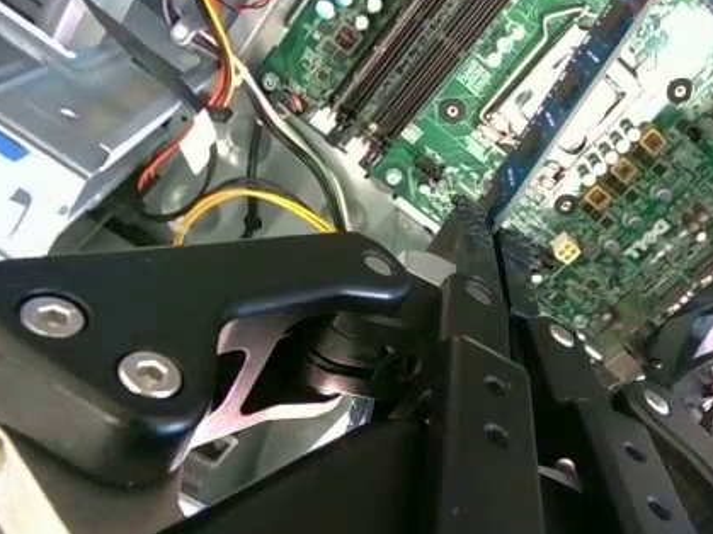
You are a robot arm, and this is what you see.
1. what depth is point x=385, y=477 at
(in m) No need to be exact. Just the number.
0.08
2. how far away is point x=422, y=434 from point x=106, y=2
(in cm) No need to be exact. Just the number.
23
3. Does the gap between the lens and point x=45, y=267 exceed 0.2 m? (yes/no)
no
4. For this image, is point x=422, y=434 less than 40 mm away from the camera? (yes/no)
no
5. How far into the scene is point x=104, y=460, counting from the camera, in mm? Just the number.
72
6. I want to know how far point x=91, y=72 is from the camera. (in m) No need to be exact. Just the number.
0.24
